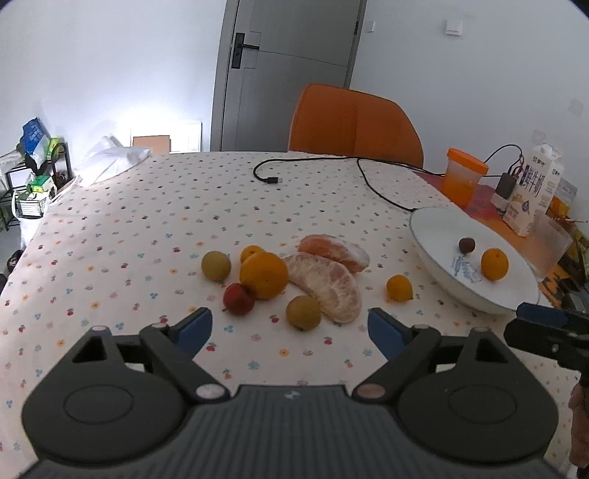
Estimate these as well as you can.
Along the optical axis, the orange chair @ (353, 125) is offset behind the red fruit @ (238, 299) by 0.593 metres.
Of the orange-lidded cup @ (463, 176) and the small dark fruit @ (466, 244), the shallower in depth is the small dark fruit.
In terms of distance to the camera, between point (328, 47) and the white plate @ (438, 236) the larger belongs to point (328, 47).
